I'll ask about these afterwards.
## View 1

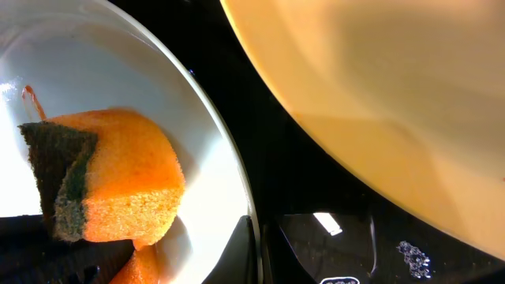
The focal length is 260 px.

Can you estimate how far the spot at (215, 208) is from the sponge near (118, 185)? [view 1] 0.045m
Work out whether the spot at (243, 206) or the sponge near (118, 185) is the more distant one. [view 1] the spot at (243, 206)
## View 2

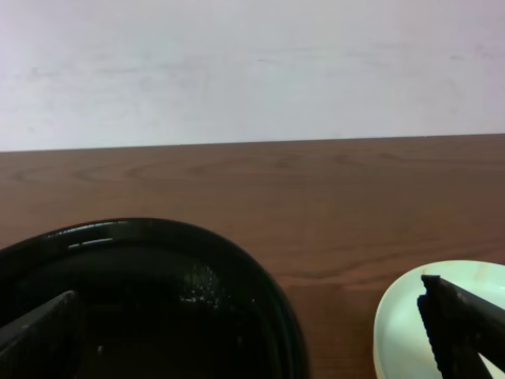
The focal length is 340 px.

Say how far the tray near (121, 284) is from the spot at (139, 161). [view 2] 0.327m
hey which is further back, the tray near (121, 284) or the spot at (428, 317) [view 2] the tray near (121, 284)
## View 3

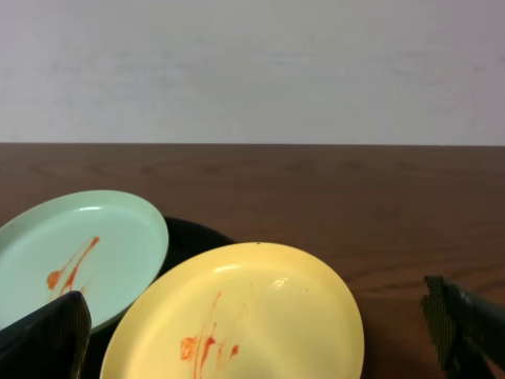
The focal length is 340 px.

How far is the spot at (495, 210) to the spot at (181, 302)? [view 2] 0.399m
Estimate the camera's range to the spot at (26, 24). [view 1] 0.119m
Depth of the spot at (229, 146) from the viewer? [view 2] 0.652m
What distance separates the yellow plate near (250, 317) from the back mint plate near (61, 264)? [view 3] 0.215m
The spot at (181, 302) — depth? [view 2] 0.318m
